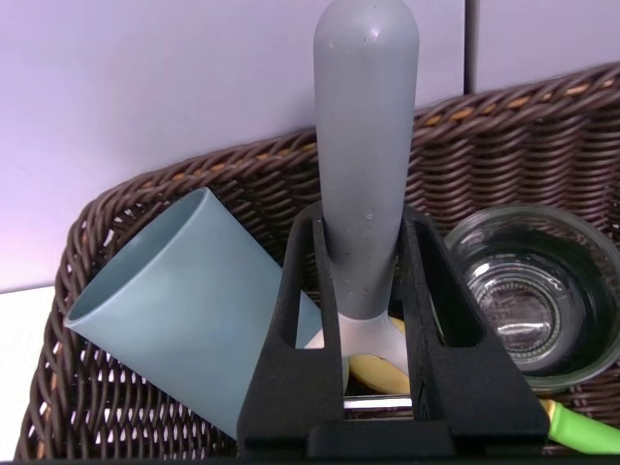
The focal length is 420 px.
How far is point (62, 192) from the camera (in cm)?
21.4
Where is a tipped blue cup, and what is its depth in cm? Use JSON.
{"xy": [175, 303], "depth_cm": 13.8}
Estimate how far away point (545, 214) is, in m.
0.19
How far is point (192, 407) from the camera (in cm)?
16.5
